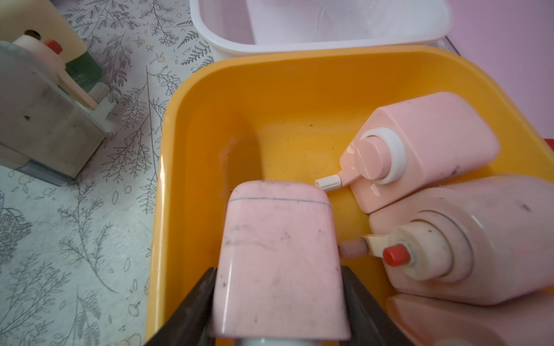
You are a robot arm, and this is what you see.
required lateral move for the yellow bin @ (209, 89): Left
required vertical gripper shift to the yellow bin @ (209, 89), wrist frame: Up: 7.3 cm
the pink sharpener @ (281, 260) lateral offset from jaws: Right: 0.3 cm
